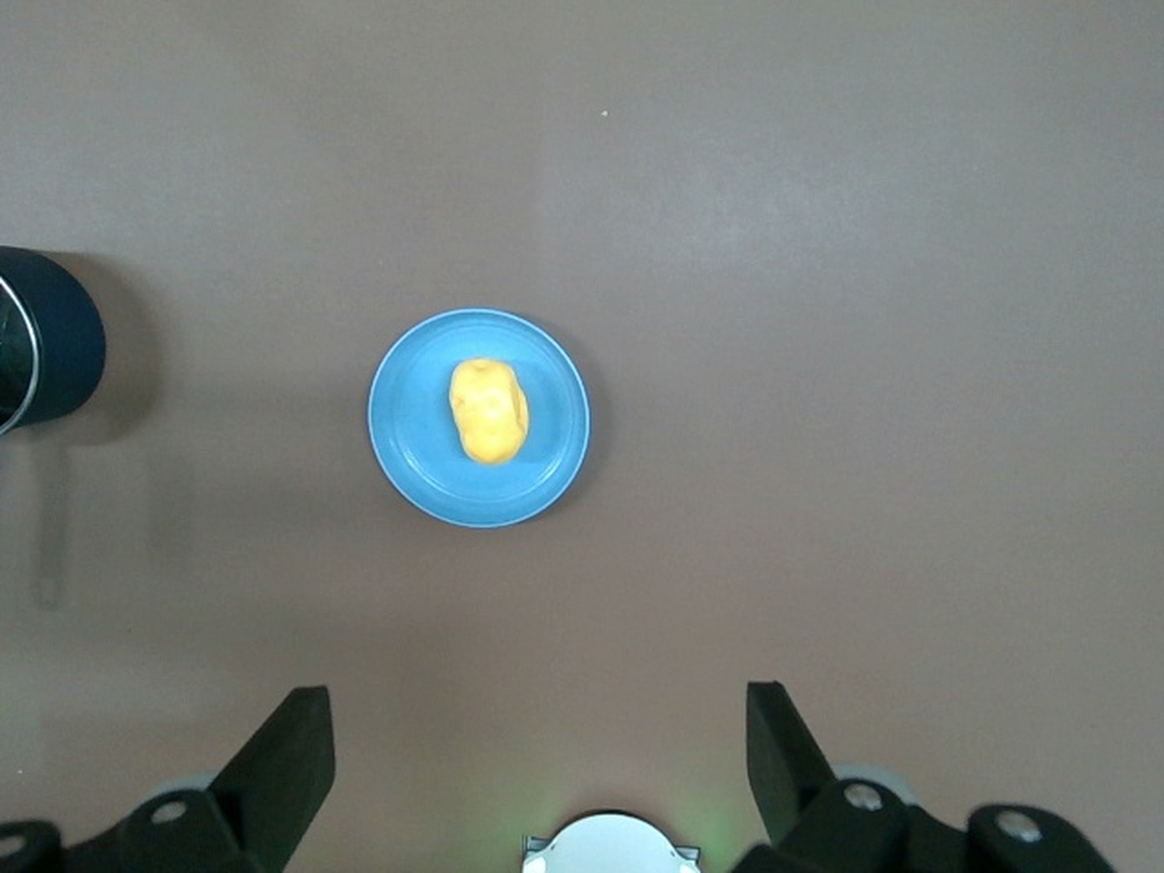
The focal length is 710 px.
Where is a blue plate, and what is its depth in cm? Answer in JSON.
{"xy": [422, 455], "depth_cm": 65.1}
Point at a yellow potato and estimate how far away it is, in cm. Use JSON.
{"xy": [486, 399], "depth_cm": 59.2}
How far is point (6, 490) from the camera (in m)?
0.69
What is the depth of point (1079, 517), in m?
0.64
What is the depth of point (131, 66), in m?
0.60
